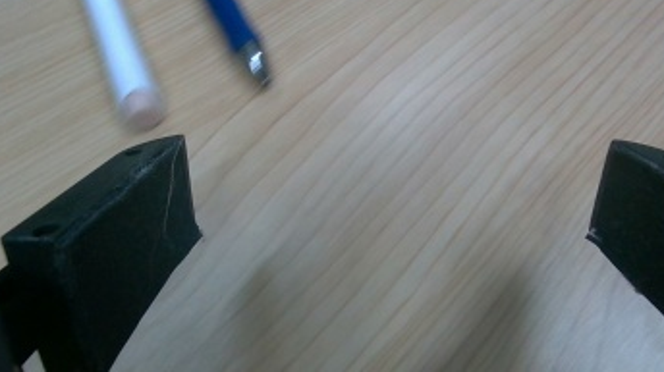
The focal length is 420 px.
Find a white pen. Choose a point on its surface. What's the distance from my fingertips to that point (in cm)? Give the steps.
Where the fingertips would meet: pixel (389, 168), depth ≈ 11.4 cm
White pen: pixel (141, 108), depth ≈ 13.4 cm
Forward = object depth − fingertip depth = 13.4 − 11.4 = 2.0 cm
Right of the fingertips ≈ -7.8 cm
Down from the fingertips ≈ -1.8 cm
Distance = √(forward² + right² + down²) = √(2.0² + (-7.8)² + (-1.8)²) = 8.3 cm
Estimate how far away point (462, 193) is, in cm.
12.5
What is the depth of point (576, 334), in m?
0.105
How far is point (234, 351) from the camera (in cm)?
10.4
